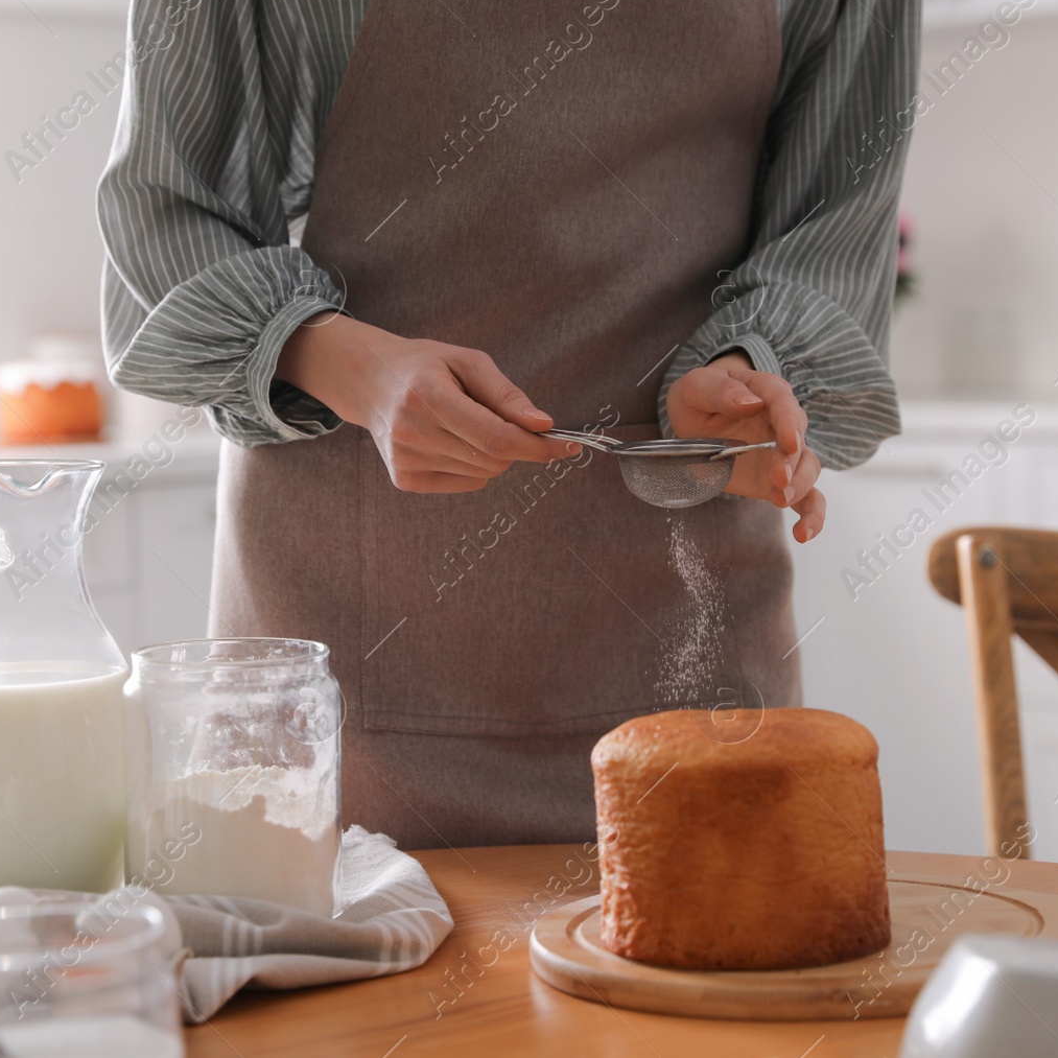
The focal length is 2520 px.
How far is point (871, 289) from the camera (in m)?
1.79
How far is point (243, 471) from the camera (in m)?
1.75
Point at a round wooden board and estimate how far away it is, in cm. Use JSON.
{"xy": [848, 979], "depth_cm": 121.7}
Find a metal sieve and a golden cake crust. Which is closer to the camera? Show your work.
Metal sieve: at (669, 465), depth ~ 150.2 cm
Golden cake crust: at (742, 840), depth ~ 125.6 cm
Depths: 125.6 < 150.2
Answer: golden cake crust
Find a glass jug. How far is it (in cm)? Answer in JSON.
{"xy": [4, 695], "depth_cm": 126.8}
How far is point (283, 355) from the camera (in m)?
1.61
